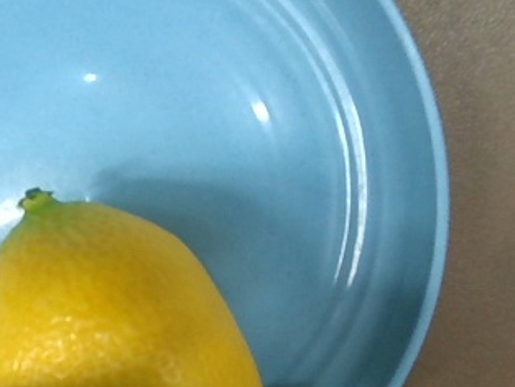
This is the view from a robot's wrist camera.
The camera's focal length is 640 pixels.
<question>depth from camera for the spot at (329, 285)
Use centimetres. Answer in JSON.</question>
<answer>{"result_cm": 17.6}</answer>
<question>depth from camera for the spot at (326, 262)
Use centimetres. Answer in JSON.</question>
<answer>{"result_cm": 17.7}</answer>
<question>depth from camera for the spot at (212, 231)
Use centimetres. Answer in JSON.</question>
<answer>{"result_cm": 18.2}</answer>
